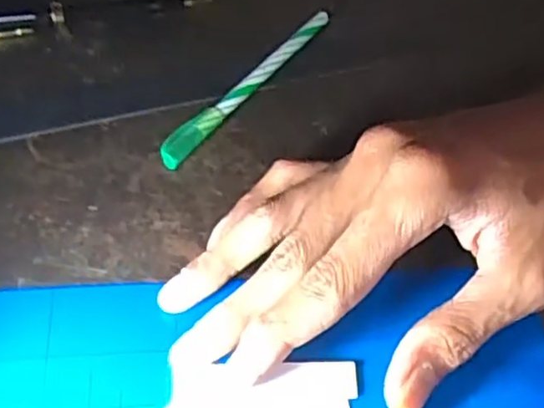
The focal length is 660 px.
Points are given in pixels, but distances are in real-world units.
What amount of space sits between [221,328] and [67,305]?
0.06m

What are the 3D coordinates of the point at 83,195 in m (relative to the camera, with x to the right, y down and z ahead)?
(-0.078, -0.003, 0.274)

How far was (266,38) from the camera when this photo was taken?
1.222ft

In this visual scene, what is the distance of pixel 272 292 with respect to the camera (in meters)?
0.22

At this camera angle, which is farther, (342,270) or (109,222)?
(109,222)

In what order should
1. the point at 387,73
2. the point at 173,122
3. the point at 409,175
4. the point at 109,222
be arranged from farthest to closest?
the point at 387,73, the point at 173,122, the point at 109,222, the point at 409,175

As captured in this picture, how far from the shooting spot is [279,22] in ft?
1.24

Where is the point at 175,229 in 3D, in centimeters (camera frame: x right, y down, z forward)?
(-3.8, 1.1, 26.6)

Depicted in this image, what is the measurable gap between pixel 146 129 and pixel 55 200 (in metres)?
0.06

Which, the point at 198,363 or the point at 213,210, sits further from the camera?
the point at 213,210

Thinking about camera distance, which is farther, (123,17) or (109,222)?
(123,17)

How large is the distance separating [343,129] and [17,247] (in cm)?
15.3

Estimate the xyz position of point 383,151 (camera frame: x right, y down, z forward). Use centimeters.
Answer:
(3.8, -1.7, 22.6)

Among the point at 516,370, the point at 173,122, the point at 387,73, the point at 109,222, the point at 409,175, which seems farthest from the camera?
the point at 387,73

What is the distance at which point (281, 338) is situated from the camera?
208 millimetres

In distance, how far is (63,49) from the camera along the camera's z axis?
340 mm

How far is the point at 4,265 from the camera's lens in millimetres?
247

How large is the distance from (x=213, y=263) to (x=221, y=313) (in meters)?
0.02

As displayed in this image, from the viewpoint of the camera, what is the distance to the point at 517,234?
0.22m

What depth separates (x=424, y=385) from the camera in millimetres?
212

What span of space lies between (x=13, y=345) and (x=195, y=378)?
0.213 feet

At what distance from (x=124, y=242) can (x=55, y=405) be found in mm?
70

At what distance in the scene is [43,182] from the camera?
0.28 meters
